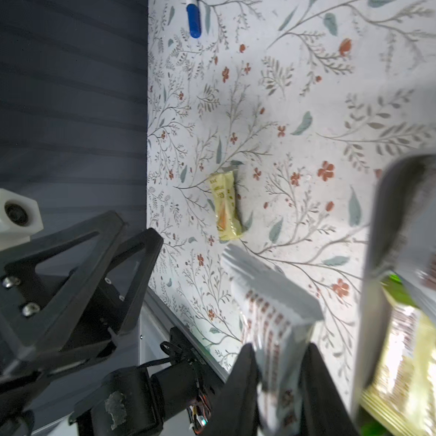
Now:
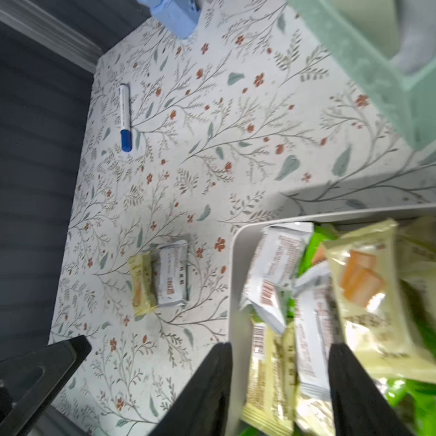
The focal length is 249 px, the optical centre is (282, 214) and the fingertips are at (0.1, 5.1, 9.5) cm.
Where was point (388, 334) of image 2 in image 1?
out of view
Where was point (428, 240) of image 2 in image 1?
out of view
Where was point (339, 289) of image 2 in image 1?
out of view
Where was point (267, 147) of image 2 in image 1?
[429, 1]
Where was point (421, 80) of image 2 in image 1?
out of view
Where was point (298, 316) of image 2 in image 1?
out of view
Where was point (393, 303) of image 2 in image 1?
out of view
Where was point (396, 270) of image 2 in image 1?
out of view
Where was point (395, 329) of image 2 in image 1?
out of view
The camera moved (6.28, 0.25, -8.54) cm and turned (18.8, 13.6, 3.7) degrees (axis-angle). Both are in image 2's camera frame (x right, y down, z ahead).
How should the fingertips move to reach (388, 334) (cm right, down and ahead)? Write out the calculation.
Match in image 1: out of view, so can't triangulate
Depth ≈ 14.3 cm
Right of the camera ≈ 6.2 cm
Down from the camera ≈ 6.4 cm
From the fingertips = (right, down, depth) - fingertips = (6.2, 6.4, 14.3) - (0.1, 5.1, 9.5) = (6.1, 1.3, 4.8) cm
Would closing now pinch that exact spot? no
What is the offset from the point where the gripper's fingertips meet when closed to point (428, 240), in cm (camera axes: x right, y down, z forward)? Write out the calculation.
Match in image 1: out of view, so can't triangulate
Depth ≈ 18.2 cm
Right of the camera = (x - centre x) · depth / focal length = (428 - 282) · 18.2 / 249 = 10.7 cm
Down from the camera = (y - centre y) · depth / focal length = (240 - 214) · 18.2 / 249 = 1.9 cm
From the fingertips = (right, down, depth) - fingertips = (10.7, 1.9, 18.2) - (0.1, 5.1, 9.5) = (10.6, -3.2, 8.7) cm
Would closing now pinch that exact spot? no
